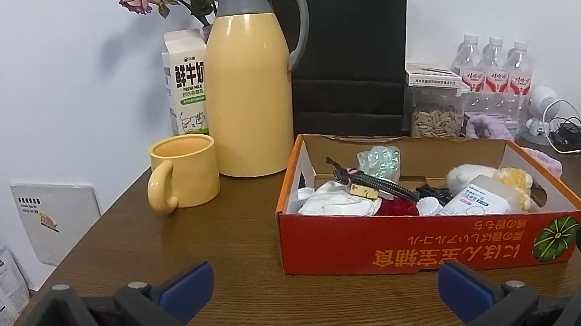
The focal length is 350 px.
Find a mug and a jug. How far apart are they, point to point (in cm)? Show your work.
Mug: pixel (185, 172), depth: about 44.6 cm
Jug: pixel (249, 87), depth: about 50.0 cm
Offset across the image: about 14.6 cm
Depth offset = 50.0 - 44.6 = 5.4 cm
Total distance = sqrt(offset across the image^2 + depth offset^2) = sqrt(14.6^2 + 5.4^2) = 15.6 cm
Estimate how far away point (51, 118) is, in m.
0.787
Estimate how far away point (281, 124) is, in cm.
55.1
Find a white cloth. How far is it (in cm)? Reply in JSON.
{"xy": [338, 200], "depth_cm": 38.5}
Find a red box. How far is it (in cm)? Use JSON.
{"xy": [427, 244], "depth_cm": 32.2}
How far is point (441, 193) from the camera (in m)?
0.465
